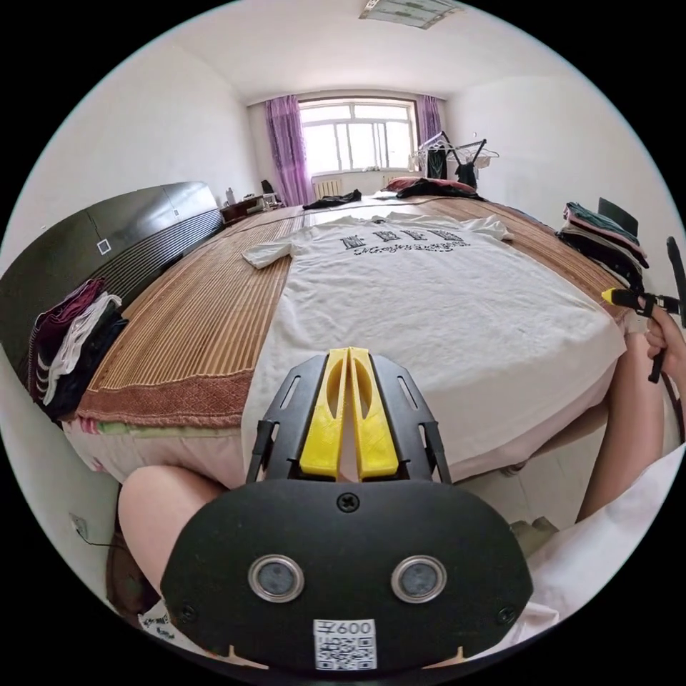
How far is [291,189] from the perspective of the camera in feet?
13.999

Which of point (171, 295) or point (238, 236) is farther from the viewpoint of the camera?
point (238, 236)

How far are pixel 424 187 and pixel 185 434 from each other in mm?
2338

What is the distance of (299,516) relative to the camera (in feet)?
0.144

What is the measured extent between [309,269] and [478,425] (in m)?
0.565

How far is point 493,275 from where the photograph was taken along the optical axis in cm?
47.0

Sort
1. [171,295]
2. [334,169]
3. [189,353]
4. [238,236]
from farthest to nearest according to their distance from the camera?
1. [334,169]
2. [238,236]
3. [171,295]
4. [189,353]

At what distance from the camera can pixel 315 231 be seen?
90.9cm

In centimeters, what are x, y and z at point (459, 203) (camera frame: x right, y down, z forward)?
(89.1, -117.1, 120.4)

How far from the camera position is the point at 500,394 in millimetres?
239

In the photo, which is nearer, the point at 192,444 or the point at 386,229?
the point at 192,444

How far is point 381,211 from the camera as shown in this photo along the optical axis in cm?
117.1

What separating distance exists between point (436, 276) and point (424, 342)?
0.848 feet

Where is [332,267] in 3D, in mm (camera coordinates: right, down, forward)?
(-43, -243, 562)

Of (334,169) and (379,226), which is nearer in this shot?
(379,226)

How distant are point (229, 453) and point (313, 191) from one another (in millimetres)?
6161

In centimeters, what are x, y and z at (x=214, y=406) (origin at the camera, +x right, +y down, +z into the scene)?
(-20.8, 8.7, 26.9)

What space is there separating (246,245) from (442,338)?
45.09 inches

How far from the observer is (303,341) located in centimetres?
34.5

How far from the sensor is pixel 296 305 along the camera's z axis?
43.3cm

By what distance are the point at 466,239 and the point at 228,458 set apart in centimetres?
103.0

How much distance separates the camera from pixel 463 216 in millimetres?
976

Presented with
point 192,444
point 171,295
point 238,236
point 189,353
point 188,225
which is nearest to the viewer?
point 192,444
